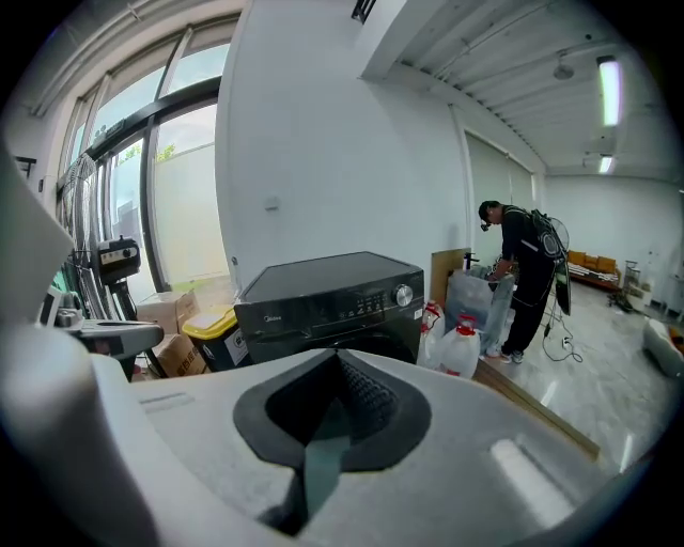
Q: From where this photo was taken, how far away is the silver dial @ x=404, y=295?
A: 0.458 m
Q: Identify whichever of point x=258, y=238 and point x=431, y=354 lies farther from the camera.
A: Point x=258, y=238
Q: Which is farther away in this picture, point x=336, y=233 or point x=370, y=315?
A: Point x=336, y=233
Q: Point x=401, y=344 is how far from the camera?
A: 0.501 m
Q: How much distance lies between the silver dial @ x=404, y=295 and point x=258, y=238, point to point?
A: 0.968 m
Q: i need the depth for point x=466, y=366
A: 0.700 m
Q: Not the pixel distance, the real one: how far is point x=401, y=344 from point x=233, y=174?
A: 1.334 m
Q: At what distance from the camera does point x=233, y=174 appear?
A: 0.871 m
